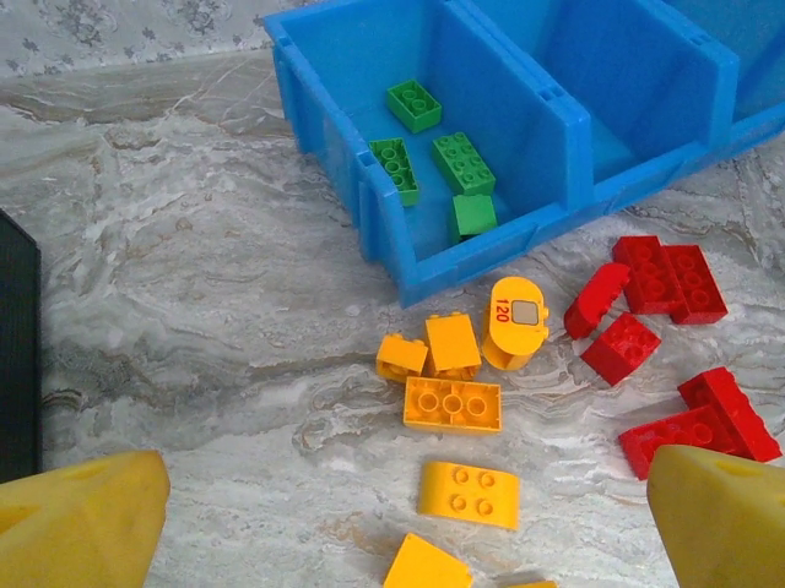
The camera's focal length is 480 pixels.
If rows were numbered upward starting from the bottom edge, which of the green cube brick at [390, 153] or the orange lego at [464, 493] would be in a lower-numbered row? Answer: The orange lego.
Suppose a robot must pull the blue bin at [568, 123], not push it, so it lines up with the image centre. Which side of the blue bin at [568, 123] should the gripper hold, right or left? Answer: Left.
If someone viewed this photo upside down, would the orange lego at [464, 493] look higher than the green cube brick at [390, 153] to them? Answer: Yes.
